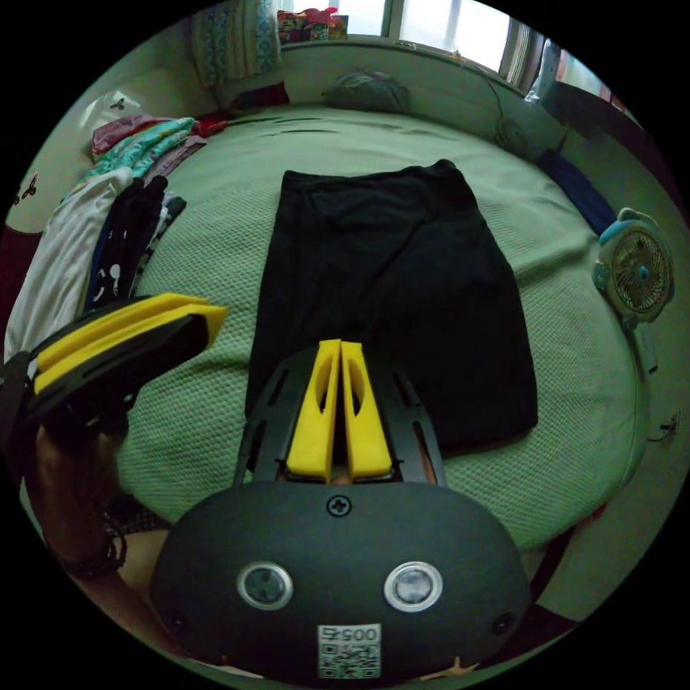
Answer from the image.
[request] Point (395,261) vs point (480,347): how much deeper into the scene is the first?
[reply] 3.8 cm
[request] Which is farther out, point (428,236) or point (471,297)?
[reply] Point (428,236)
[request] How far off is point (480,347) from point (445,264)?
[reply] 11.7 cm
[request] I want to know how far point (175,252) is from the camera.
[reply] 26.3 cm
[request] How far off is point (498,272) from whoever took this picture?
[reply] 23.1 cm
